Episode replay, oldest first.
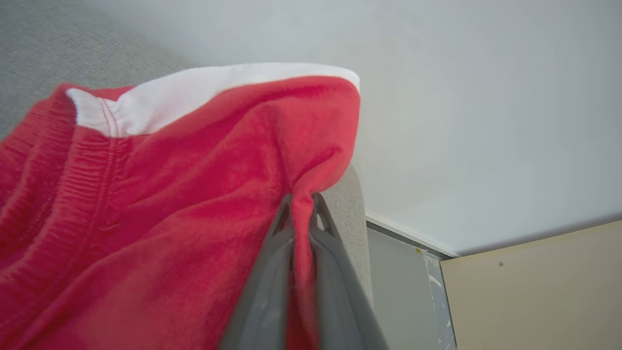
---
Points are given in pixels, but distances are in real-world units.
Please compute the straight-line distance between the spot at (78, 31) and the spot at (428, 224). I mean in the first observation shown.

about 74.3 cm

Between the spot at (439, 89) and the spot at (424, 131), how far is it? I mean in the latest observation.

about 7.8 cm

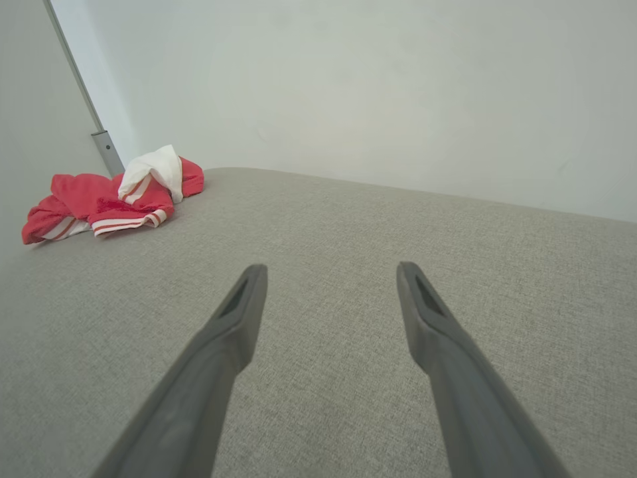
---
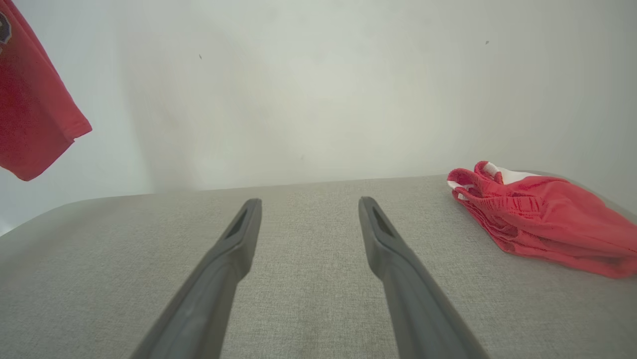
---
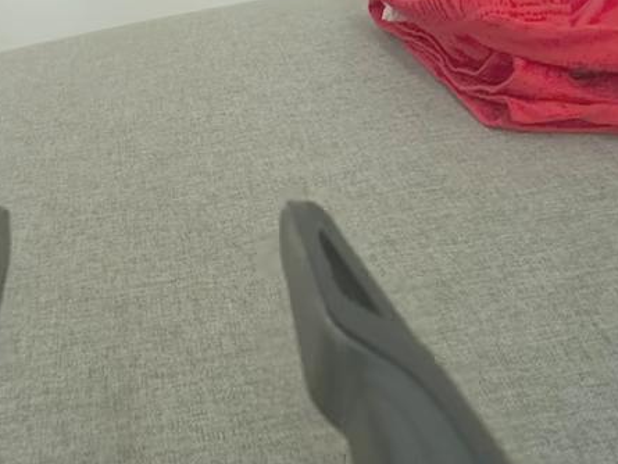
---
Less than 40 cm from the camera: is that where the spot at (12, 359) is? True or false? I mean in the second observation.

true

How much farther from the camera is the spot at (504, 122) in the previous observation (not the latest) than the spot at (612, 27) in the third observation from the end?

15.5 cm

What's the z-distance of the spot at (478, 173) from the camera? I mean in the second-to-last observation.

about 28.6 cm

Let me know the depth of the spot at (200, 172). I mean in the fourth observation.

about 25.6 cm

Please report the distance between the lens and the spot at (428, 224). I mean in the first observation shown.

about 67.0 cm

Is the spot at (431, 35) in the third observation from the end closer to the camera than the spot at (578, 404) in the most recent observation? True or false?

false

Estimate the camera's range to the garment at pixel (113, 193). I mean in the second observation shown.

about 41.1 cm

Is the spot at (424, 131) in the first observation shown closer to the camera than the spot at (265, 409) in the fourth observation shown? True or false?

false

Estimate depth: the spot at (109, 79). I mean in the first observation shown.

about 16.5 cm

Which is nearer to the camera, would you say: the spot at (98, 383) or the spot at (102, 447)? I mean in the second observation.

the spot at (102, 447)

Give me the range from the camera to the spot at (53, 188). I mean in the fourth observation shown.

about 25.3 cm

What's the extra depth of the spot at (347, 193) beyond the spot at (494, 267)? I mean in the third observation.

about 16.3 cm

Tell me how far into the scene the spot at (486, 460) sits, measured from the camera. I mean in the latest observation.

about 7.6 cm

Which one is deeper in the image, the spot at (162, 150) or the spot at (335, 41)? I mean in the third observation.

the spot at (162, 150)

